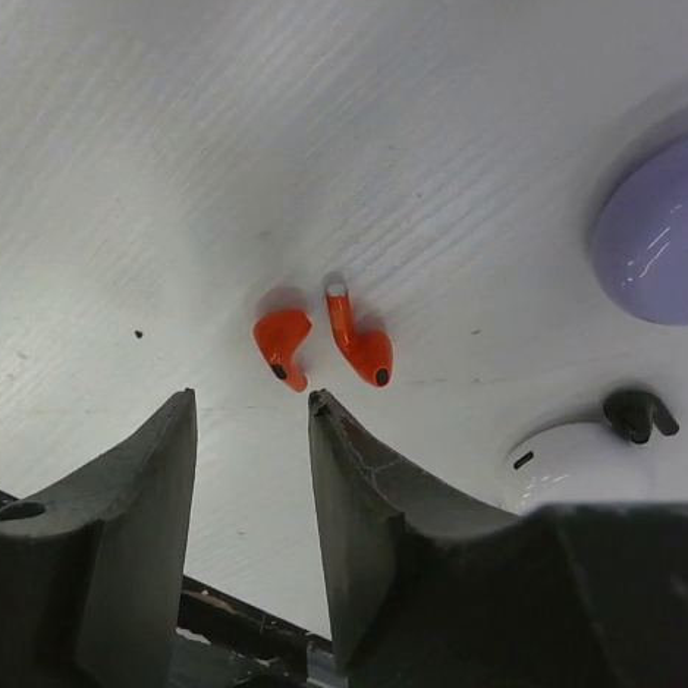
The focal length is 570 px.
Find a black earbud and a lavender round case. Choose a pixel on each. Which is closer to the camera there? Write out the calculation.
Black earbud: at (640, 412), depth ≈ 17.8 cm
Lavender round case: at (663, 248), depth ≈ 12.9 cm
Comparison: 12.9 < 17.8
Closer: lavender round case
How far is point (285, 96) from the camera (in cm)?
12.5
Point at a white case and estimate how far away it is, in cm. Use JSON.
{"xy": [575, 459], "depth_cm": 18.4}
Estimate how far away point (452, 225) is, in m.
0.146
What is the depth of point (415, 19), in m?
0.115
